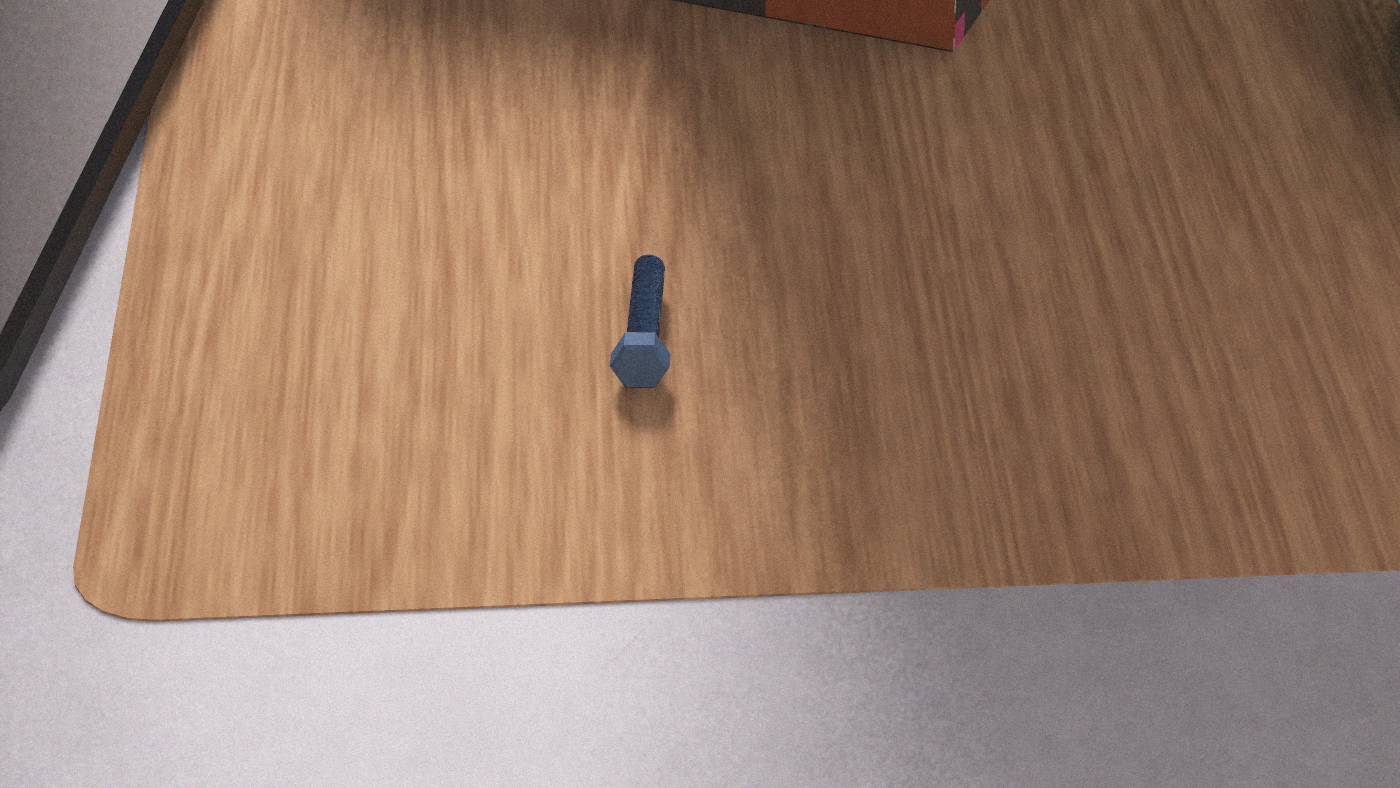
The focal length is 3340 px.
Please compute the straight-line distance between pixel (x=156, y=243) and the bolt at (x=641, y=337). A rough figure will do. 9 centimeters.
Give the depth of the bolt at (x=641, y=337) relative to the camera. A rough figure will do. 50 centimeters.
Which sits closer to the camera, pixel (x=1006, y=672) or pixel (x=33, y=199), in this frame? Pixel (x=1006, y=672).
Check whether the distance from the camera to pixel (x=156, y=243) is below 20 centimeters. Nope.
